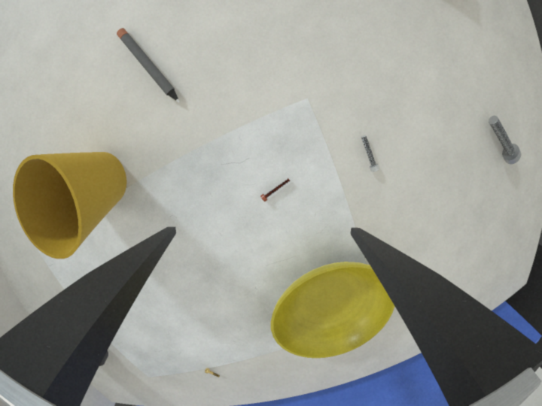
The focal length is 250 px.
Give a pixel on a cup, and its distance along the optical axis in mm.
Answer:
[55,201], 174 mm

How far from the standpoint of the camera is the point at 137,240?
0.25 metres

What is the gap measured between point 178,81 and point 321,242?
217 mm

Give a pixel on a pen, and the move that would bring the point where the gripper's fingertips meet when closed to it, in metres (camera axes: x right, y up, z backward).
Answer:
[147,64], offset (-0.109, 0.142, -0.055)

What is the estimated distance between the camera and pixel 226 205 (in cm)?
24.1

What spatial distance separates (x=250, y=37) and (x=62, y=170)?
18.9cm

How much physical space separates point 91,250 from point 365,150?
13.21 inches

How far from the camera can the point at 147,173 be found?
8.86 inches

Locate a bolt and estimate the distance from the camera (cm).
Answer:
(273, 190), 23.3 cm

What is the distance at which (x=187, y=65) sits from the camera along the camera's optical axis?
0.20 meters

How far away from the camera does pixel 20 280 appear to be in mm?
258

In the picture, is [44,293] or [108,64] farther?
[44,293]

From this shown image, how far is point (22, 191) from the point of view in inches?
5.22

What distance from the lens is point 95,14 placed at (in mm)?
163

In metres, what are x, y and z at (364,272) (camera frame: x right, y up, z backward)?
(0.106, -0.079, -0.260)

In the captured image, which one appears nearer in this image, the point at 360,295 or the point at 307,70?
the point at 307,70

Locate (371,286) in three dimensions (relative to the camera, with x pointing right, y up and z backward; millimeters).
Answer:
(121, -101, -271)

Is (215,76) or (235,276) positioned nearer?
(215,76)

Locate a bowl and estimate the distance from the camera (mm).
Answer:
[331,310], 290 mm

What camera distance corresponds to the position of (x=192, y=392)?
352 mm

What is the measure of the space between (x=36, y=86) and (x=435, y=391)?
85.4 centimetres
